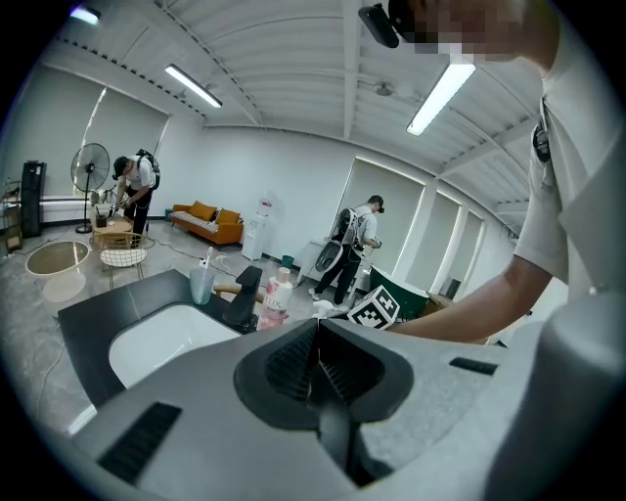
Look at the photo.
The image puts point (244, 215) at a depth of 9.5 feet.
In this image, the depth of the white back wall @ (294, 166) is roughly 8.8 feet.
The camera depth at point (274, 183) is 9.0 feet.
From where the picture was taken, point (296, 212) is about 9.2 feet away.
